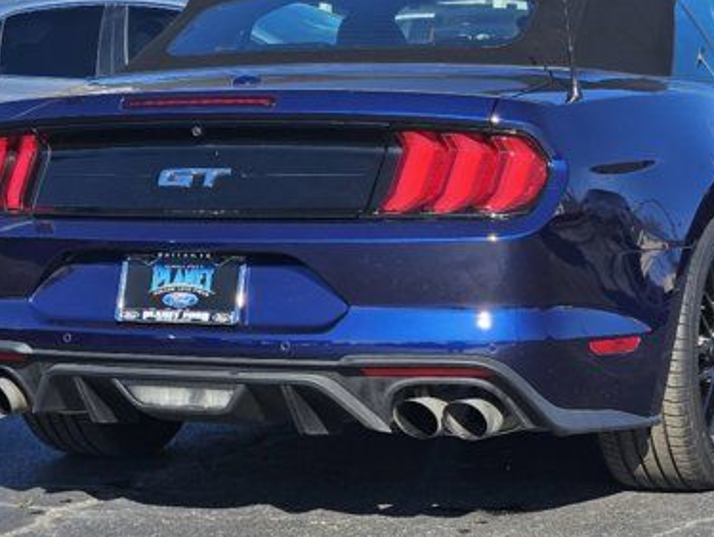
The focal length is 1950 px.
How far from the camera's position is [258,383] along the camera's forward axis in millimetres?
4811

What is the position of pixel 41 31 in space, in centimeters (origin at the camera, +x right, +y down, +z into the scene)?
(-188, -141, 1163)

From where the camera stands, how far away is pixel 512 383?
4.67 meters

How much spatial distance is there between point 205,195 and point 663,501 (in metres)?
1.61

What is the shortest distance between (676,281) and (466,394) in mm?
759

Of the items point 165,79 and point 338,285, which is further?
point 165,79

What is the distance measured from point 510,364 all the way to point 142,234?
997mm

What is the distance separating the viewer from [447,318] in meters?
4.67

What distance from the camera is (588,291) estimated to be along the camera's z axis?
4.82m

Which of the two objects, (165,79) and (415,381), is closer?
(415,381)

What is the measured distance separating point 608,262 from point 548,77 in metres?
0.65

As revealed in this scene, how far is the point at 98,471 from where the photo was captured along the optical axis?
608 cm

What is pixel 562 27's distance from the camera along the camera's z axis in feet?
18.7

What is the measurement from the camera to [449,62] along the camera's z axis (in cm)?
553

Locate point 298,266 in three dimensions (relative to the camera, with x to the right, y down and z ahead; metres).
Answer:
(-0.14, 0.00, 4.79)

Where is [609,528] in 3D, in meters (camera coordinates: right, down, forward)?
(0.67, 0.69, 5.19)

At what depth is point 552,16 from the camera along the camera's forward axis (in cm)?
576

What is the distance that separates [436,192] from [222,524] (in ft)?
3.98

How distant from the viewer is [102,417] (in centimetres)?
519

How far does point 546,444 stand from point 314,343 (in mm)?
1735
